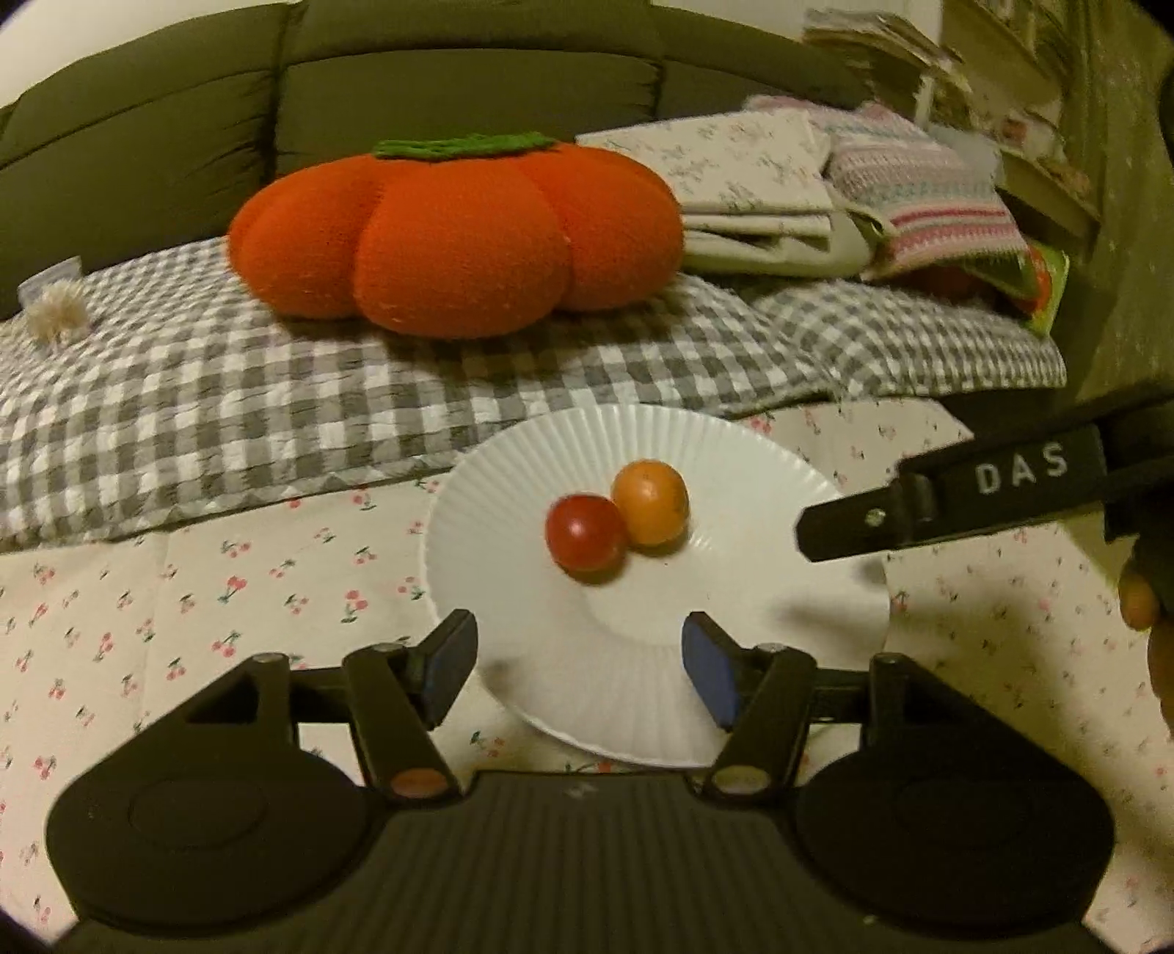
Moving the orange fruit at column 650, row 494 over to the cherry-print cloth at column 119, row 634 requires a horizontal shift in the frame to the left.
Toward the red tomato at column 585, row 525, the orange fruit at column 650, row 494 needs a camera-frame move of 3.2 cm to the left, 1.4 cm down and 1.0 cm back.
